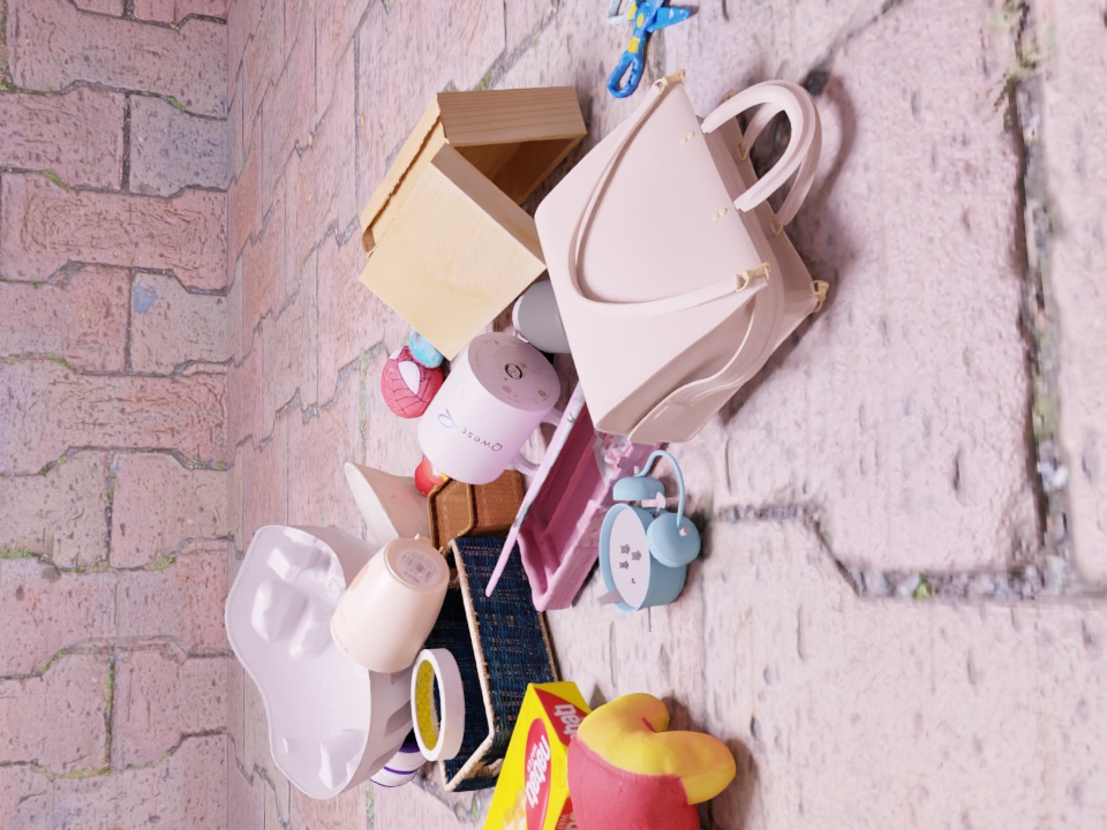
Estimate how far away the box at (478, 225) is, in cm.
92.3
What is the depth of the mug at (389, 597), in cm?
94.8
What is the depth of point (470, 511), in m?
0.96
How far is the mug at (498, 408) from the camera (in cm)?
86.8
